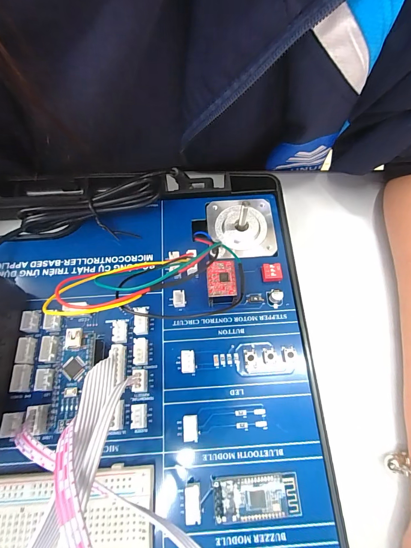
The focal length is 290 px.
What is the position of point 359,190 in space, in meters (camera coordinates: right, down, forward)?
(0.129, -0.070, 0.246)

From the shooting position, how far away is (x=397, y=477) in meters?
0.164

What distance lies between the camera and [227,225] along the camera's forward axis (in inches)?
7.31

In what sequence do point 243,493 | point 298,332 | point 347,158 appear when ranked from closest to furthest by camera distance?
point 243,493 < point 298,332 < point 347,158

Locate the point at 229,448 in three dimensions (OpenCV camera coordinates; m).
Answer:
(0.011, 0.083, 0.140)

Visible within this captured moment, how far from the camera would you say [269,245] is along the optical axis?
0.181 m

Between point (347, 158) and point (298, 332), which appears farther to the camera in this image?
point (347, 158)

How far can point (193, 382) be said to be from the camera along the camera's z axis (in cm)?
15.2

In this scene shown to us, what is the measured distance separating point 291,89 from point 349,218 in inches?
4.31

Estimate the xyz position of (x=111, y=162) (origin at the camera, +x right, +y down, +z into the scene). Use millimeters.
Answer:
(-66, -78, 207)

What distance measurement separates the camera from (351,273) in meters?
0.228

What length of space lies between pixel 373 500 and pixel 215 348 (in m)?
0.127

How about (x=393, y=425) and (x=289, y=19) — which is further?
(x=393, y=425)

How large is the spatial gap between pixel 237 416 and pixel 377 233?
175mm

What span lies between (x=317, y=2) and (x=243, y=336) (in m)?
0.159

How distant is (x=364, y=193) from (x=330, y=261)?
0.065 m

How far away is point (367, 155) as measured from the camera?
0.653 feet

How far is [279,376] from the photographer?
5.96 inches

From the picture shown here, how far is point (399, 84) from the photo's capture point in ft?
0.525

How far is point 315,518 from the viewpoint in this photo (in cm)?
12.9

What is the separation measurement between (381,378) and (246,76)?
198mm

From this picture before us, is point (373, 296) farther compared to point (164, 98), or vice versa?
point (373, 296)

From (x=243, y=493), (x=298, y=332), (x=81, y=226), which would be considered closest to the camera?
(x=243, y=493)
